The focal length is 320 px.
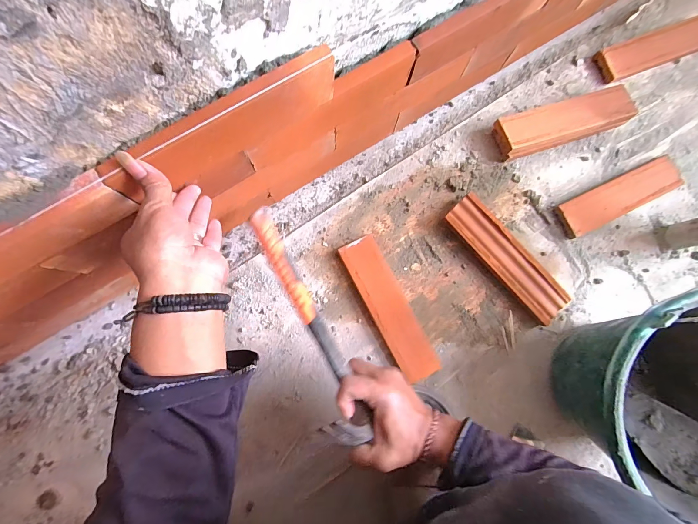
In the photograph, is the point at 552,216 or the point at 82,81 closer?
the point at 82,81

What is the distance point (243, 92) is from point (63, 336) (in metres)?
0.47

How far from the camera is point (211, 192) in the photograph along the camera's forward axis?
37.4cm

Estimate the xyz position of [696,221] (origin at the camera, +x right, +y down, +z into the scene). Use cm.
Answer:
(51.0, -6.0, 46.5)

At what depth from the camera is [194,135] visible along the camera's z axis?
0.916ft

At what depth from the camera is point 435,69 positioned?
1.414 ft

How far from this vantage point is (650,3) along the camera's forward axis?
0.58 meters

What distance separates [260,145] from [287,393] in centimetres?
35.1

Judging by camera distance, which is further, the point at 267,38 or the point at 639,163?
the point at 639,163

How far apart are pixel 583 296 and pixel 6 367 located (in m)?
0.89

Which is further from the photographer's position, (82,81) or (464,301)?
(464,301)

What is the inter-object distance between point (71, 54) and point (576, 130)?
62.2 centimetres

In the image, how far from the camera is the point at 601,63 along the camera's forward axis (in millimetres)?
554

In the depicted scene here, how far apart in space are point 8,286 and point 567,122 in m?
0.76

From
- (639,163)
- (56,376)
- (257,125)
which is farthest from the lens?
(639,163)

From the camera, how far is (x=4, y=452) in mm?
447

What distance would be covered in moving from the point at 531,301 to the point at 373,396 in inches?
12.03

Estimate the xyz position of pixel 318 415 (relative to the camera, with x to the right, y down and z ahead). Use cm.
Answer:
(-4.5, 23.0, 47.6)

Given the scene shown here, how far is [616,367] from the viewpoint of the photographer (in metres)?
0.33

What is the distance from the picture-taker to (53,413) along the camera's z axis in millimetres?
460

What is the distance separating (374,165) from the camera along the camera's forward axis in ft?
1.76

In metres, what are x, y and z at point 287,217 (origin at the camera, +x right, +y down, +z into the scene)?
(-0.101, -0.073, 0.522)

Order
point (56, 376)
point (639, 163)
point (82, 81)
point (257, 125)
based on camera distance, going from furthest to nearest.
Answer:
point (639, 163), point (56, 376), point (257, 125), point (82, 81)
